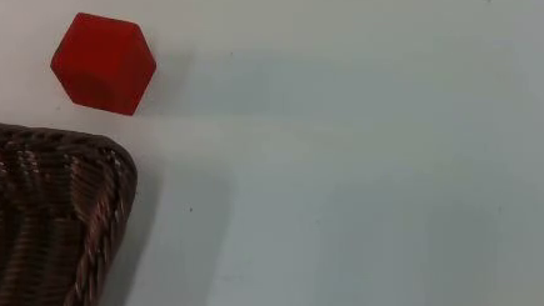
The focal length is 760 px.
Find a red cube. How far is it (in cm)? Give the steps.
Position in the image: (104, 65)
Endpoints: (84, 105), (123, 22)
Size in pixels = sqrt((123 - 84)^2 + (105 - 22)^2) = 92 px
Real size: about 7.0 cm
Distance from the camera = focal length * real size / size in pixels = 760 * 7.0 / 92 = 57.8 cm
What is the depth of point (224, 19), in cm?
61.4
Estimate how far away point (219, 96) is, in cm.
57.6
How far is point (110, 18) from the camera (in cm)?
56.0
